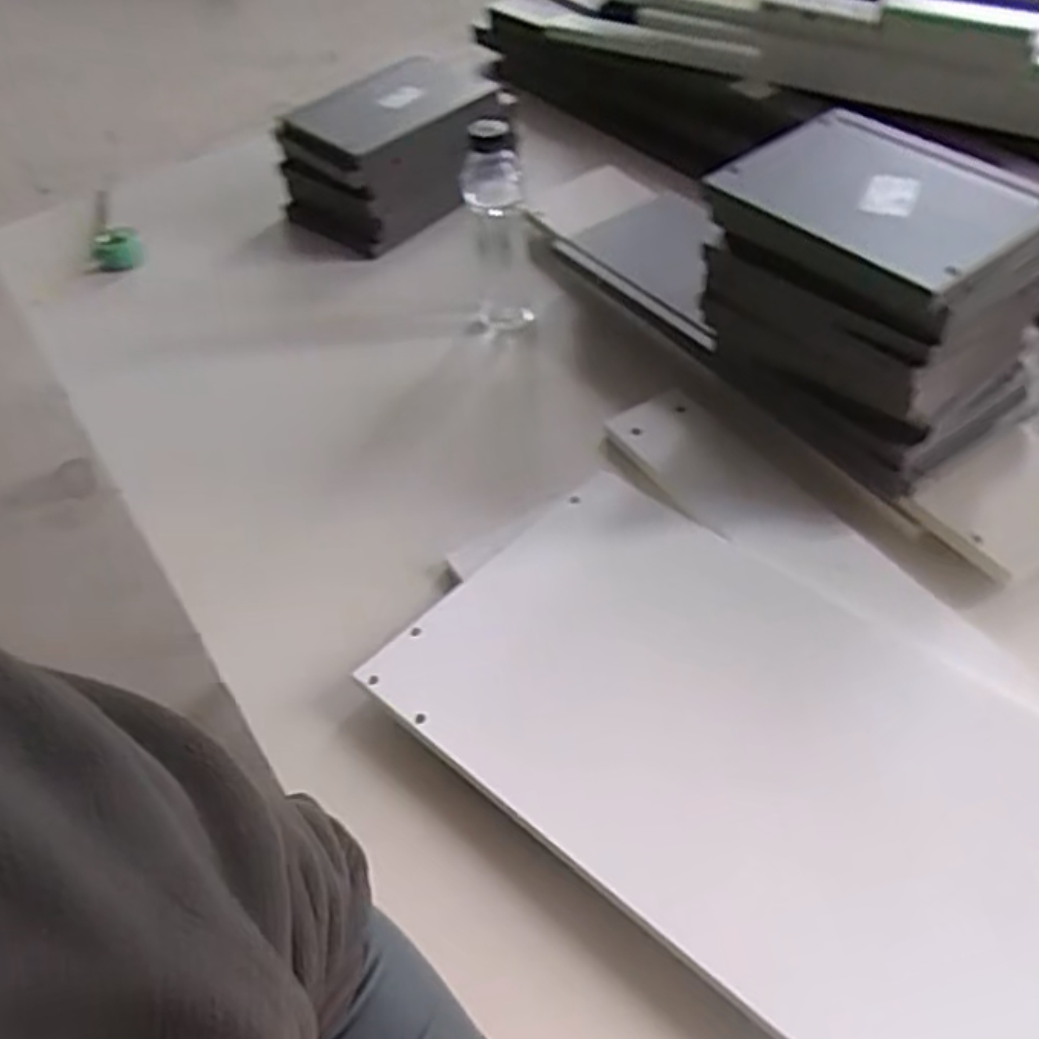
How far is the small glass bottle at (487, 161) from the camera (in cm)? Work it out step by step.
Opposite edges: (485, 117), (494, 217)
True span ≈ 11.0 cm
Span in the image = √((494 - 485)² + (217 - 117)²) = 100 px
Focal length ≈ 910 px
Distance = focal length · true span / span in the image = 910 · 11.0 / 100 = 100.1 cm
